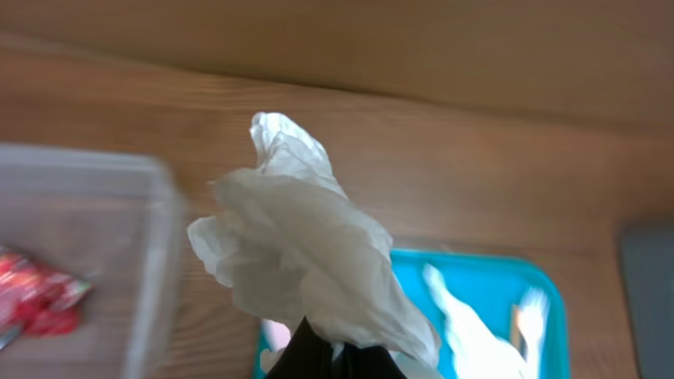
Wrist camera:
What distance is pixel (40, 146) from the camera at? 37.2 centimetres
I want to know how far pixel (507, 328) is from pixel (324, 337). 35.9 centimetres
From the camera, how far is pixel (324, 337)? 7.0 centimetres
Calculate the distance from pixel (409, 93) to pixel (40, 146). 40.5 centimetres
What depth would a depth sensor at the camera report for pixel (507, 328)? 35.9 centimetres
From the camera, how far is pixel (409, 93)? 39.6 centimetres
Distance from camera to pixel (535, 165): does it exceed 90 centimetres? No
